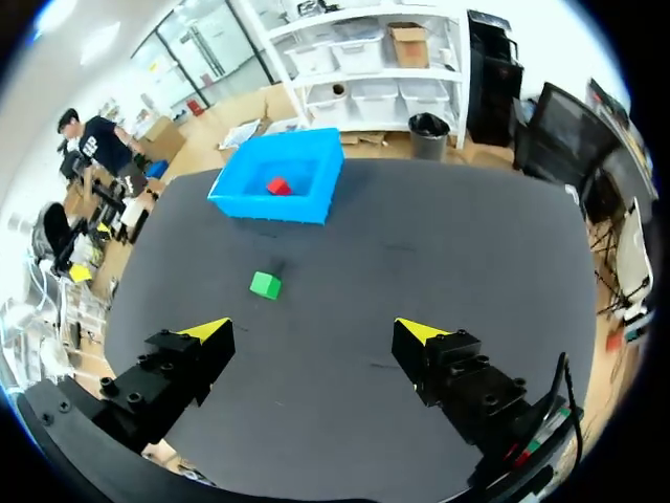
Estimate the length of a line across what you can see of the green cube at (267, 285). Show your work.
True size ≈ 4.3 cm
Opposite edges: (253, 279), (280, 290)
Size in pixels = √((280 - 253)² + (290 - 279)²) = 29 px
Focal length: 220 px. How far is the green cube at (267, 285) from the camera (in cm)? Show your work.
Depth = focal length · true size / size in pixels = 220 · 4.3 / 29 = 32.6 cm
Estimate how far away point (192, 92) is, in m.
2.856
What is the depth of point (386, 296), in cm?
27.2
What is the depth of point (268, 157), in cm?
45.6
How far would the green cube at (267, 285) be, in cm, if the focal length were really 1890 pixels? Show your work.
Depth = focal length · true size / size in pixels = 1890 · 4.3 / 29 = 280.2 cm
